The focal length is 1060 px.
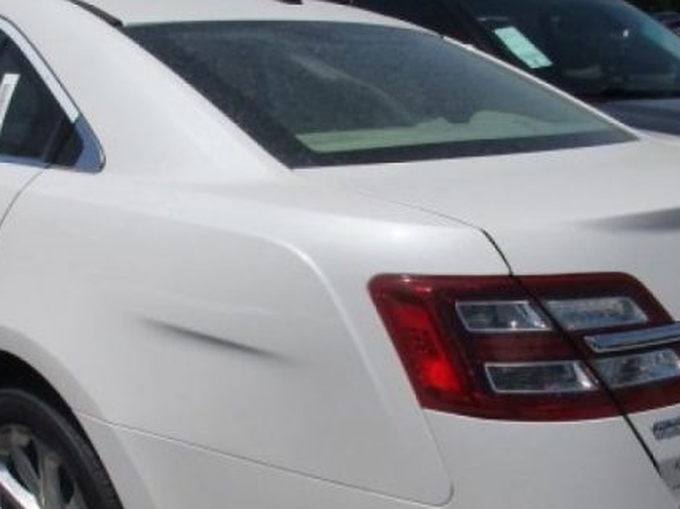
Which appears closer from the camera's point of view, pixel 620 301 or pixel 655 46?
pixel 620 301

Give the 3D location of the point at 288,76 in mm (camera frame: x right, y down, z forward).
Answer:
(-123, -418, 2518)

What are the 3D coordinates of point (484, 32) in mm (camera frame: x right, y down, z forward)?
(705, -1088, 5353)

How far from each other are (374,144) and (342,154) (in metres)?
0.13

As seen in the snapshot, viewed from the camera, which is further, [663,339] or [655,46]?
[655,46]

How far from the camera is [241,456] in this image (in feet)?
6.03

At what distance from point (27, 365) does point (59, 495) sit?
302mm

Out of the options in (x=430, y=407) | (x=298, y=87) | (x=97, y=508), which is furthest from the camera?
(x=298, y=87)

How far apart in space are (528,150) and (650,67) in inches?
137

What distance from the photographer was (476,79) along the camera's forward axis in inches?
116

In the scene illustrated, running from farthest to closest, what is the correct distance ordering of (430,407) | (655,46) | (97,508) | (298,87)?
1. (655,46)
2. (298,87)
3. (97,508)
4. (430,407)

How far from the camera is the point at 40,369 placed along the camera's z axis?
7.14 ft

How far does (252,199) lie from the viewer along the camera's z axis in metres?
1.96

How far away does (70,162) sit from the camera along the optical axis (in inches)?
92.9

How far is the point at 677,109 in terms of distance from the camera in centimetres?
495

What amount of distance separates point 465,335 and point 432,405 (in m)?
0.12

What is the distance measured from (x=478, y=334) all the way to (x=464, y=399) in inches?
4.2

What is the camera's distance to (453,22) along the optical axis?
5.45 meters

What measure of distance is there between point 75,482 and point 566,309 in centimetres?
109

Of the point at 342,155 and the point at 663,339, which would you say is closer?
the point at 663,339

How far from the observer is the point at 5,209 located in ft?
7.82

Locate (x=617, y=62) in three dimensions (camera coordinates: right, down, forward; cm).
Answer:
(141, -98, 562)

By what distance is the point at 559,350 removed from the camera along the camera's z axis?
1.69 meters
